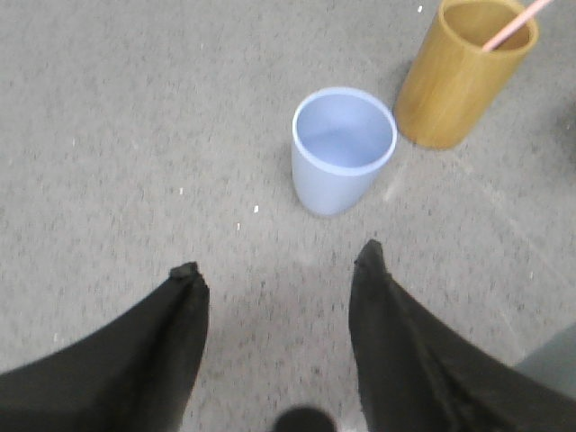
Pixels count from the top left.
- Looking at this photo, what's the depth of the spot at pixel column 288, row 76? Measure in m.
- roughly 0.490 m
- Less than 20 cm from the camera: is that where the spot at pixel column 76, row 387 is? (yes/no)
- yes
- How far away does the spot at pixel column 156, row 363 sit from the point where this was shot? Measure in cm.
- roughly 8.2 cm
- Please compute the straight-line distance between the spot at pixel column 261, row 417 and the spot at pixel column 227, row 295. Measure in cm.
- roughly 9.5 cm
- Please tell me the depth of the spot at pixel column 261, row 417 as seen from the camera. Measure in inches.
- roughly 13.0 in
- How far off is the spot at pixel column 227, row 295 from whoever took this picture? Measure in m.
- roughly 0.370 m
